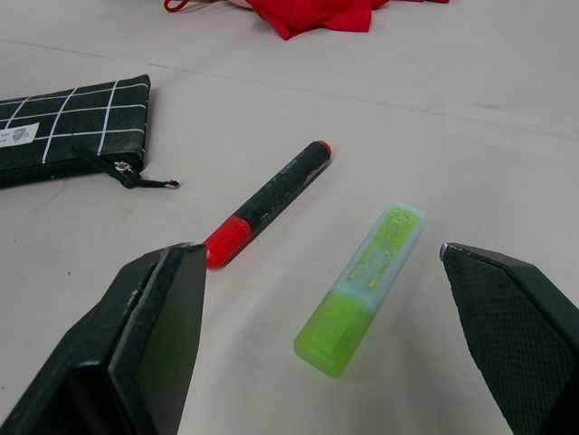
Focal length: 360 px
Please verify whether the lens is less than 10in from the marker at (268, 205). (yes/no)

Yes

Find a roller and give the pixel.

No roller in this image

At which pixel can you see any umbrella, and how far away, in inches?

Not found

